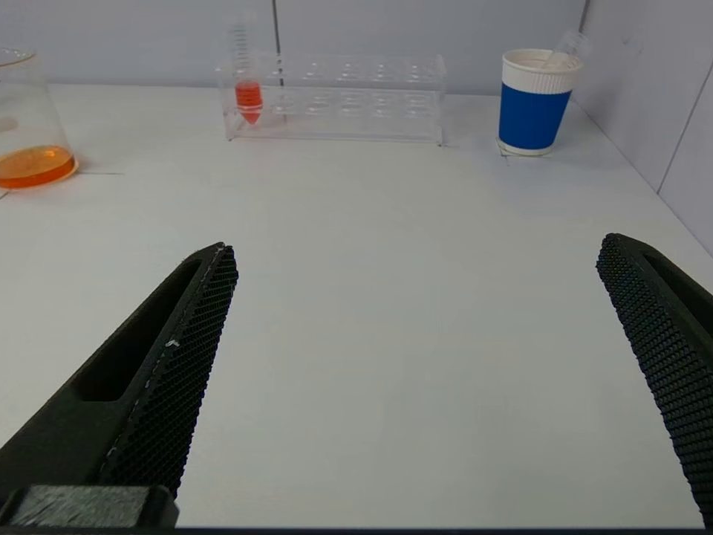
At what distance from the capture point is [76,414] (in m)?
0.076

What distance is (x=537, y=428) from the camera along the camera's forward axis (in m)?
0.245

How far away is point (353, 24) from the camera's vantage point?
632 mm

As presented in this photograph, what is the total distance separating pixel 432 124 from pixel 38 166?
1.291 feet

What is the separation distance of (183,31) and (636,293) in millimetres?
697

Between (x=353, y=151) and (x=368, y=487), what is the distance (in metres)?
0.368

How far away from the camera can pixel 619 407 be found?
25.4 centimetres

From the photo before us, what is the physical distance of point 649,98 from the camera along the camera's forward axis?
0.459 m

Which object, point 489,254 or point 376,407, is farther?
point 489,254

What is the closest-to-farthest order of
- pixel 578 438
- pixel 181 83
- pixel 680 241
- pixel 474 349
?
pixel 578 438, pixel 474 349, pixel 680 241, pixel 181 83

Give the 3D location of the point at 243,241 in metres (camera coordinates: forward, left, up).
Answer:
(0.384, 0.088, 0.021)

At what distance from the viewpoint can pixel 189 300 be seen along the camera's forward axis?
0.334 ft

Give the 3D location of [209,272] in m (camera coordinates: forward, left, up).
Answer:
(0.111, 0.033, -0.001)

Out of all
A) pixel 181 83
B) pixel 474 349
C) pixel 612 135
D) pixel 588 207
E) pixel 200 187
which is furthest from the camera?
pixel 181 83

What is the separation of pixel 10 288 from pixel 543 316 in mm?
361

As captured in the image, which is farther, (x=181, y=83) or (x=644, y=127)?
(x=181, y=83)

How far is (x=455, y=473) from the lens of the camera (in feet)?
0.741

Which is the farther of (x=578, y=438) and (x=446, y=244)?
(x=446, y=244)

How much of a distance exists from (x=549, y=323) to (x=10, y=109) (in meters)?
0.457

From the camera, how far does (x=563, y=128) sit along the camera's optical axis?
568 millimetres

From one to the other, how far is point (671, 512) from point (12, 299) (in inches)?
15.75

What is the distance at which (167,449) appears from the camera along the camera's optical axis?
0.086 meters

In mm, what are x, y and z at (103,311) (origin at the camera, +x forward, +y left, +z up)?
(321, 164, -29)
